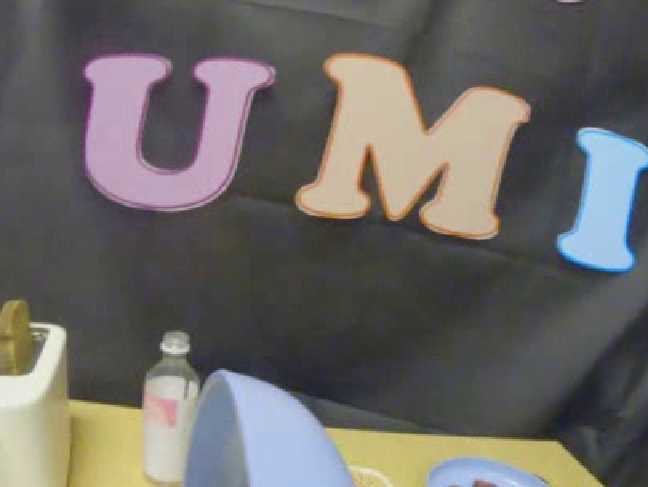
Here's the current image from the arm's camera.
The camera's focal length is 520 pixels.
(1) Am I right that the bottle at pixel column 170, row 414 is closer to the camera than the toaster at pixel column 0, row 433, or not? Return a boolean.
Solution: false
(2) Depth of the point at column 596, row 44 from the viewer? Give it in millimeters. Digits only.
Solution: 902
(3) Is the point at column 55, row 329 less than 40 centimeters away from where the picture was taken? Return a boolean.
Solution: false
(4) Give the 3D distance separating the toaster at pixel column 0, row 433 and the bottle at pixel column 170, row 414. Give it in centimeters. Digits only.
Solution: 20
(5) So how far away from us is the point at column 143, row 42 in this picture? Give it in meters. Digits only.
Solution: 0.80
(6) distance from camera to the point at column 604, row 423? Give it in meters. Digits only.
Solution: 0.98
